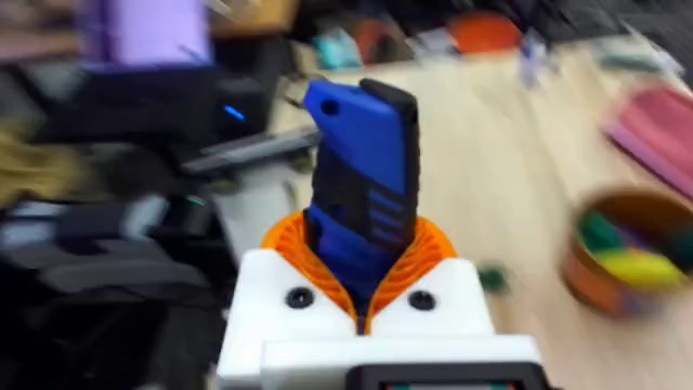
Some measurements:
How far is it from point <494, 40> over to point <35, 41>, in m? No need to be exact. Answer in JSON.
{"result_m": 1.6}
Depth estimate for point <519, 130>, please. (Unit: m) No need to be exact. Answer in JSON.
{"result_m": 0.7}
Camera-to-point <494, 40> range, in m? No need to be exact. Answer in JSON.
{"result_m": 1.0}
